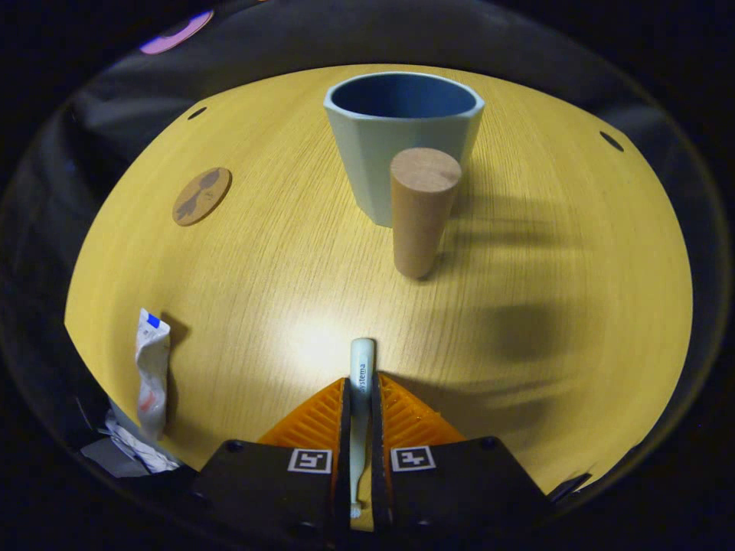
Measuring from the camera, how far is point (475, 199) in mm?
174

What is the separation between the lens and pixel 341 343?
0.150 meters

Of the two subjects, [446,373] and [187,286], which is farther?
[187,286]

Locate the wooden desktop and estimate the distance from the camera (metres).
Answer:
(559, 229), 0.158 metres

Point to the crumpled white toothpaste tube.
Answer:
[151, 370]

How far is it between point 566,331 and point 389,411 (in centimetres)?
14.5

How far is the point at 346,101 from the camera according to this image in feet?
0.353

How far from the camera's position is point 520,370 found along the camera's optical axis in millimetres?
130

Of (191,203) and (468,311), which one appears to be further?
(191,203)

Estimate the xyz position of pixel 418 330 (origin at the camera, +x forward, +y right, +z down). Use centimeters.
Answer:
(14.8, 3.2, 3.9)

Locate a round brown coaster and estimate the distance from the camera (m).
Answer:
(201,196), 0.207 m

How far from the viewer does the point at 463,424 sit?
0.123 meters

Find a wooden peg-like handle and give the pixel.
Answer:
[421,210]

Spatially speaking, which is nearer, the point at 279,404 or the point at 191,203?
the point at 279,404

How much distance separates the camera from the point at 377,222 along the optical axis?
0.171 meters

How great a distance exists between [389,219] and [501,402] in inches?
6.36

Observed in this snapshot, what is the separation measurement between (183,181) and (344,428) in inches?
13.53

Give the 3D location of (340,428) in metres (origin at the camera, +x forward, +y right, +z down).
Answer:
(0.084, -0.011, 0.073)

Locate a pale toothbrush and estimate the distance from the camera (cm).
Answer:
[361,358], 13.7 cm

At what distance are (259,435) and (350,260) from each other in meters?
0.164

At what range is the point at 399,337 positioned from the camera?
148 mm

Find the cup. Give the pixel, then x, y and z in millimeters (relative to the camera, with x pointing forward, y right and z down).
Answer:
(402,138), at (84, 14, -63)

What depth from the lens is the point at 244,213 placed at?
19.3 cm
